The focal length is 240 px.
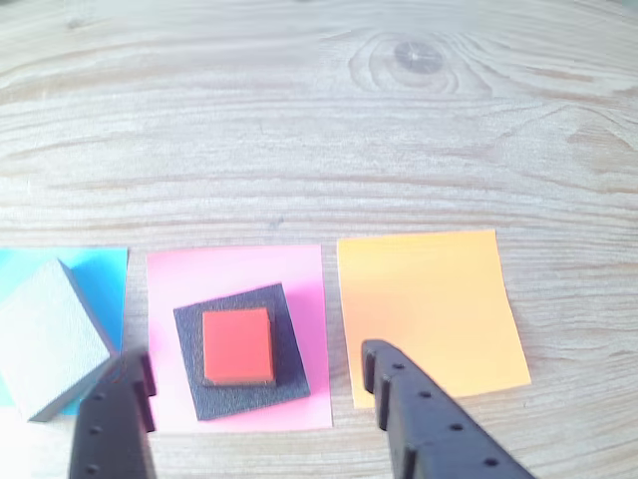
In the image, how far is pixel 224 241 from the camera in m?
0.241

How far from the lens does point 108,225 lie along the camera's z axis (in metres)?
0.245

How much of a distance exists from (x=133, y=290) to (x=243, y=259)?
0.106m

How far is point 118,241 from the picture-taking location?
0.789 ft

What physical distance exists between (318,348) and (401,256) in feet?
0.378

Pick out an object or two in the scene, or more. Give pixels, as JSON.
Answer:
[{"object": "pink square", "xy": [237, 333]}]

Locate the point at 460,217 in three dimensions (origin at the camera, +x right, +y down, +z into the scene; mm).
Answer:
(152, -23, 251)

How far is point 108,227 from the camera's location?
0.244m

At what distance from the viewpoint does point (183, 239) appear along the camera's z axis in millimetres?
242

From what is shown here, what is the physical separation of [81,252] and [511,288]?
0.416 metres

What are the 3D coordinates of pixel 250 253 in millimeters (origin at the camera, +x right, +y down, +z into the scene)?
(-60, 14, 238)

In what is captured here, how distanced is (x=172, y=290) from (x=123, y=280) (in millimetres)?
48

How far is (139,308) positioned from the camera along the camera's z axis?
0.741 feet

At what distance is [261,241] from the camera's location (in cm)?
24.2

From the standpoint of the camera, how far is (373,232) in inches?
9.58
